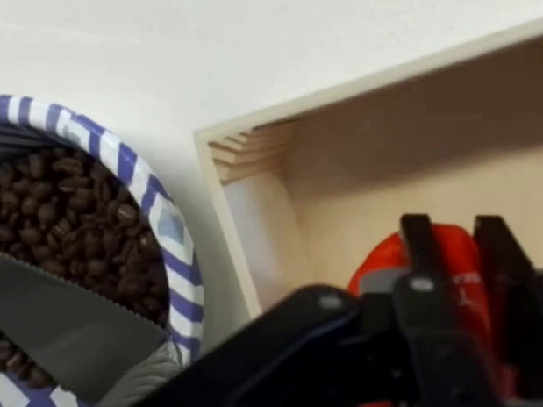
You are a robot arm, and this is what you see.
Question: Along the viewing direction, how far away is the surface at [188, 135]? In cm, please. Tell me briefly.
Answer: Approximately 27.1 centimetres.

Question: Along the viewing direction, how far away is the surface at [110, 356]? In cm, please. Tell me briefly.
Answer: Approximately 25.9 centimetres.

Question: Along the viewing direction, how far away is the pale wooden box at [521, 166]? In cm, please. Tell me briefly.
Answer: Approximately 23.0 centimetres.

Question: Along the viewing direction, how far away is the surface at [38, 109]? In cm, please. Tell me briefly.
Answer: Approximately 24.6 centimetres.

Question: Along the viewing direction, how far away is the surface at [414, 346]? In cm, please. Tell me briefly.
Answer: Approximately 9.9 centimetres.

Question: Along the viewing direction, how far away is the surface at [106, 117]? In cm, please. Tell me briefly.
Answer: Approximately 28.0 centimetres.

